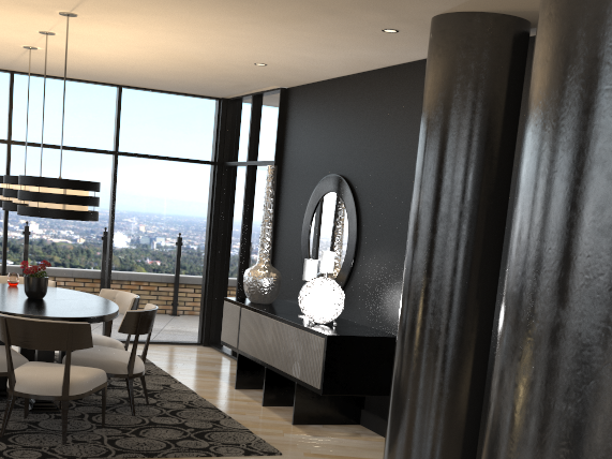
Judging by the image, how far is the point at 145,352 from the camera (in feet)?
23.5

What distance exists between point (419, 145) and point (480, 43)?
0.63m

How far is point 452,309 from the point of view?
5.34m

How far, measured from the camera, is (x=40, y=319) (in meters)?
6.21

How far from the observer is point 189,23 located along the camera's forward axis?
6.35 m

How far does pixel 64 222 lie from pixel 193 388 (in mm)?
2878

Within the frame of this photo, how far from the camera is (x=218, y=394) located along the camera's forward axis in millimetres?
7976

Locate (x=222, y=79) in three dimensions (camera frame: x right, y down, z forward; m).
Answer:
(-0.78, -1.37, 9.06)

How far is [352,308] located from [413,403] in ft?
7.44

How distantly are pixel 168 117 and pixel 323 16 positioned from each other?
489cm

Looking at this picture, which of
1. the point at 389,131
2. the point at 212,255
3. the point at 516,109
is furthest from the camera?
the point at 212,255

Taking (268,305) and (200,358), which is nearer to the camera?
(268,305)

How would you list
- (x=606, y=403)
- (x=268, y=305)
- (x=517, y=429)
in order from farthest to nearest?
1. (x=268, y=305)
2. (x=517, y=429)
3. (x=606, y=403)

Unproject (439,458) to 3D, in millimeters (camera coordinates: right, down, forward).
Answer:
(776, 1313, 5361)

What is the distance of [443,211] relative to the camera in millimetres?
5363

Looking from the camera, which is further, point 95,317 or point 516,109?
point 95,317

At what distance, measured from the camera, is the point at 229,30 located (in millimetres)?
6497

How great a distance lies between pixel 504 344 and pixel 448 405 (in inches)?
155

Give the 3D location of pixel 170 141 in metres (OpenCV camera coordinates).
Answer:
(-1.47, -0.94, 10.44)

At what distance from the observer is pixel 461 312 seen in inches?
211

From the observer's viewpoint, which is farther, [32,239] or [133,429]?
[32,239]

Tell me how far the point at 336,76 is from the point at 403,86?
116cm

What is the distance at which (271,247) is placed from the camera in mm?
8438
